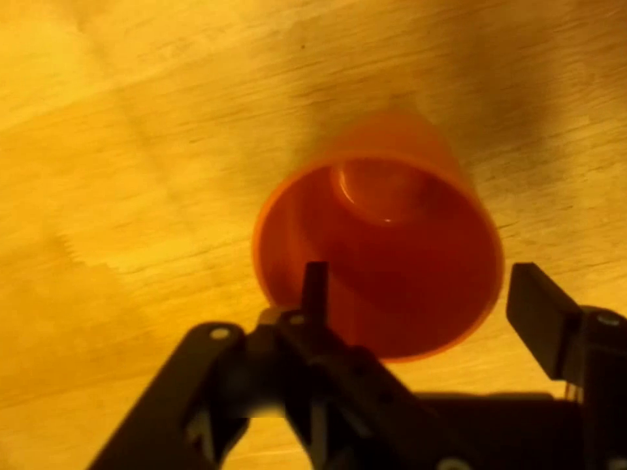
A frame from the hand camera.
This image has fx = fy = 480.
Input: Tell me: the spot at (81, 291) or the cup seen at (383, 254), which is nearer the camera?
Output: cup seen at (383, 254)
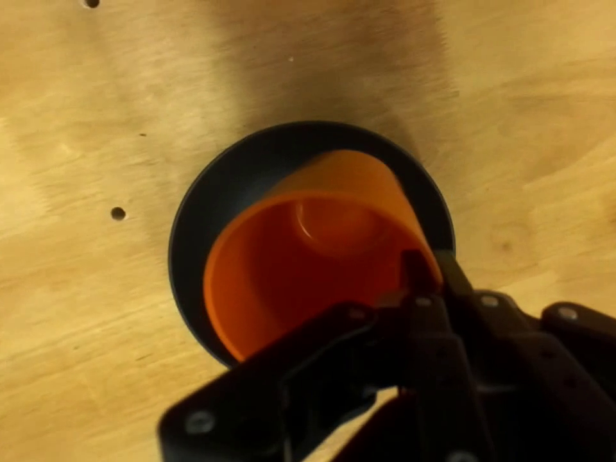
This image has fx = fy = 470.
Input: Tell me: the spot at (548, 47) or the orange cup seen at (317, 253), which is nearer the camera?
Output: orange cup seen at (317, 253)
